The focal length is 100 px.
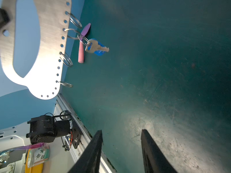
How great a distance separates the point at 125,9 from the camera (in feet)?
1.025

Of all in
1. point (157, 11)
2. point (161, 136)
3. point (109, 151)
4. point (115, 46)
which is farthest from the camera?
point (115, 46)

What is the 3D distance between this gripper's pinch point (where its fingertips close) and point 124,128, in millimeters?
178

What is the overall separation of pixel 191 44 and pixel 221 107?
4.30 inches

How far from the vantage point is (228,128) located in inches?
5.24

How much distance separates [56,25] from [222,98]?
0.257 m

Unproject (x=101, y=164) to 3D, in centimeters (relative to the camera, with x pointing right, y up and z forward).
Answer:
(-4.1, -21.7, 31.1)

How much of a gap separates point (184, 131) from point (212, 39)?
0.156 meters

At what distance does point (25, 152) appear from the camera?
3.580ft

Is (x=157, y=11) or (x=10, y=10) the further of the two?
(x=157, y=11)

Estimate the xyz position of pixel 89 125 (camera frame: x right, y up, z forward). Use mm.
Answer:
(-95, -135, 384)

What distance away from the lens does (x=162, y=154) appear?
0.068 meters

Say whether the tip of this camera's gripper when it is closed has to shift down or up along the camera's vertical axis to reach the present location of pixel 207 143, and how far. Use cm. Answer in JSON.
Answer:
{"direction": "down", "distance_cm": 3.9}

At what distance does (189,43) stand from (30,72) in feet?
0.918

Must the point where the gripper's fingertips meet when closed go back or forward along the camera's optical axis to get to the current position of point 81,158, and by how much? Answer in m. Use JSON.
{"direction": "back", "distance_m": 0.031}

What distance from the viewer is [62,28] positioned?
128mm

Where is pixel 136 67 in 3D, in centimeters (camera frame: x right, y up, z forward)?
(5.6, 4.9, 25.7)

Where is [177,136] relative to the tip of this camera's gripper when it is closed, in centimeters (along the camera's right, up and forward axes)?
(10.9, -4.0, 7.9)

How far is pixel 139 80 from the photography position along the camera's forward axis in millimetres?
246

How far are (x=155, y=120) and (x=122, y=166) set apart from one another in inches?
5.71

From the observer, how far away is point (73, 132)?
0.446 m

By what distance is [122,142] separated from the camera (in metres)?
0.266

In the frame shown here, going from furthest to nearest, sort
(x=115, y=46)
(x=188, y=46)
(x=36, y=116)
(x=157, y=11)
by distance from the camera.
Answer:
(x=36, y=116)
(x=115, y=46)
(x=157, y=11)
(x=188, y=46)

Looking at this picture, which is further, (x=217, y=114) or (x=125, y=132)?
(x=125, y=132)

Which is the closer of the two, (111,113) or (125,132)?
(125,132)

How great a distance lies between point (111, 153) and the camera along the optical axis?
0.289 metres

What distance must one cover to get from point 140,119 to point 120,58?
0.590 feet
